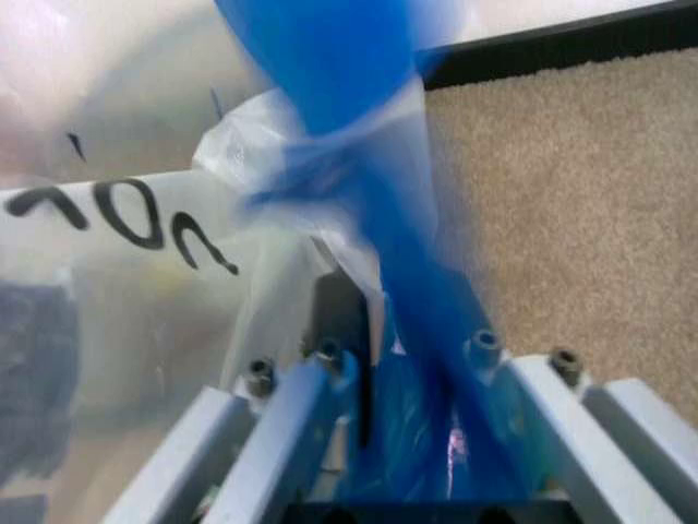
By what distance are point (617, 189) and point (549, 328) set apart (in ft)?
0.502

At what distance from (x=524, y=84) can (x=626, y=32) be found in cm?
11.9

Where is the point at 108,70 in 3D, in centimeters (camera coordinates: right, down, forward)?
(-41.1, -25.2, 60.8)

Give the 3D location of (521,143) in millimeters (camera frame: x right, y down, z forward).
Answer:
(228, -117, 453)

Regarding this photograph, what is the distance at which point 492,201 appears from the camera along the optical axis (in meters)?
0.436

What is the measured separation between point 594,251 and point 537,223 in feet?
0.202

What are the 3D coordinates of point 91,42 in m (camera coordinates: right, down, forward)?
(-0.416, -0.273, 0.573)

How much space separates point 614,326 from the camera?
345 mm

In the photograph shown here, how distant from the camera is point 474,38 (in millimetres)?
472

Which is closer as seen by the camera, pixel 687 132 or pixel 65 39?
pixel 687 132

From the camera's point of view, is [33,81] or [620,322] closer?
[620,322]

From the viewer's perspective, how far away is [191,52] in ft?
1.828

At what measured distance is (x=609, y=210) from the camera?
15.36 inches

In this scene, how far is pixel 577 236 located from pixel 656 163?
0.368ft

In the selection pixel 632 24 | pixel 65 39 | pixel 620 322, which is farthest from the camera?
pixel 65 39

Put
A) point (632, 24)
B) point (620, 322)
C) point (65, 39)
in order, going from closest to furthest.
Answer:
1. point (620, 322)
2. point (632, 24)
3. point (65, 39)

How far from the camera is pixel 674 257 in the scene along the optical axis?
353 mm

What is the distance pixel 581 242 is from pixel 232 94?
0.536m

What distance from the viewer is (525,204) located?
1.385 feet

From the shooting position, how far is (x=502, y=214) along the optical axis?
0.426 m

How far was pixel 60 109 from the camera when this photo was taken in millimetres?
695

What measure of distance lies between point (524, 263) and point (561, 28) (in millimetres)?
241
